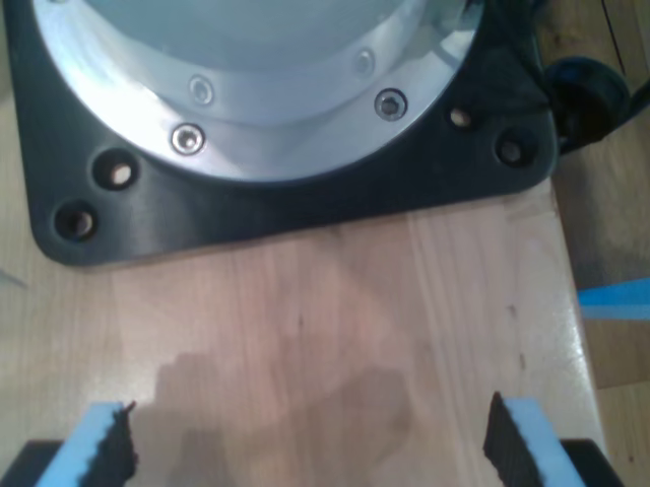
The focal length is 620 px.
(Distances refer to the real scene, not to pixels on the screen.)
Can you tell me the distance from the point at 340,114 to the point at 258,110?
0.068ft

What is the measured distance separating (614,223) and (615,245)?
0.109 feet

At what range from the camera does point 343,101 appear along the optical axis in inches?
5.01

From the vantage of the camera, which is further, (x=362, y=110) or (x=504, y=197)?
(x=504, y=197)

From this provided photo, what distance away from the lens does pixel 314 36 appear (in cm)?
9.4

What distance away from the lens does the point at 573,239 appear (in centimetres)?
96.5

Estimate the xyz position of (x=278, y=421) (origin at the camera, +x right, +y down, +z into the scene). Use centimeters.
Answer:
(-1.3, 4.8, 17.0)

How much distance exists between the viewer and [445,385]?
0.172m

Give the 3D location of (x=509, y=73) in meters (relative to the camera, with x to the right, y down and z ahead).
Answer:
(0.051, -0.049, 0.174)

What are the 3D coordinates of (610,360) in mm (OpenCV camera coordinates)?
(429, 170, 941)

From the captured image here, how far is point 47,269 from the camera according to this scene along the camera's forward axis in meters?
0.172

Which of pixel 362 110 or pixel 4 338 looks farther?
pixel 4 338

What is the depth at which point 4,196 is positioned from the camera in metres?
0.173

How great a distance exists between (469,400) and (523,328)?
0.025 m

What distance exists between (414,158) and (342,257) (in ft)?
0.111

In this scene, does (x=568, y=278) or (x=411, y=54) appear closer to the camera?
(x=411, y=54)

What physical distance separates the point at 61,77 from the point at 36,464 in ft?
0.332

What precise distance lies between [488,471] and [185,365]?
8.8 cm

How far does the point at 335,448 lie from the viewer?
17.0 centimetres

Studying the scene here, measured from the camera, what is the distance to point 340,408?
0.171 meters

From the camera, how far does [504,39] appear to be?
0.555 feet
